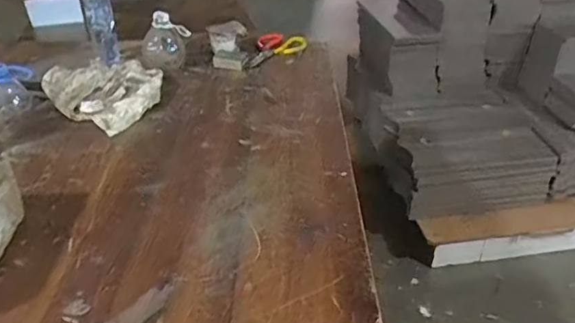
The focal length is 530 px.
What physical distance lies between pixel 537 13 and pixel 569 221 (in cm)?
65.6

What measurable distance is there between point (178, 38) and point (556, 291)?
1312mm

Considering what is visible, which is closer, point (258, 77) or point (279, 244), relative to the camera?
point (279, 244)

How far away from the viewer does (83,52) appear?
122.7cm

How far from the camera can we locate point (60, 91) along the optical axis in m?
1.027

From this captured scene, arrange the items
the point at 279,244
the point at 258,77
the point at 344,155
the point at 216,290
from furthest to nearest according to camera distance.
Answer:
1. the point at 258,77
2. the point at 344,155
3. the point at 279,244
4. the point at 216,290

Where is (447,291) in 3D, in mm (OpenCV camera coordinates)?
(502, 408, 1647)

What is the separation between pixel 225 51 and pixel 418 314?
3.221 ft

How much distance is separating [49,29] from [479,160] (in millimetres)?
1665

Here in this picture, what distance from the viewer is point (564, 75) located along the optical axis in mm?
1551

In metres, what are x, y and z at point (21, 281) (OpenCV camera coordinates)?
(-0.329, 0.148, 0.659)

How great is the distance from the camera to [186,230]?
73.3 centimetres

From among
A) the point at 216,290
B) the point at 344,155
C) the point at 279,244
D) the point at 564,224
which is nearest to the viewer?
the point at 216,290

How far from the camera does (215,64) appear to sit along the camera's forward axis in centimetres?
119.1

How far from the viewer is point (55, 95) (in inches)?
40.40

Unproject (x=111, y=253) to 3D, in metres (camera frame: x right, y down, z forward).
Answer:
(-0.230, 0.121, 0.695)

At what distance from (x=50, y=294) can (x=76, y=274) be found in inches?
1.45

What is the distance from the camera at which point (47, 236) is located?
720 mm

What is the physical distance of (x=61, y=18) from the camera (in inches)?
78.98

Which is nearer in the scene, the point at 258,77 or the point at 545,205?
the point at 258,77

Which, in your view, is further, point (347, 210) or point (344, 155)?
point (344, 155)

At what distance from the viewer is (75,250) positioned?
0.700 m

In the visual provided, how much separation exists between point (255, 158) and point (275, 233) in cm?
19.7
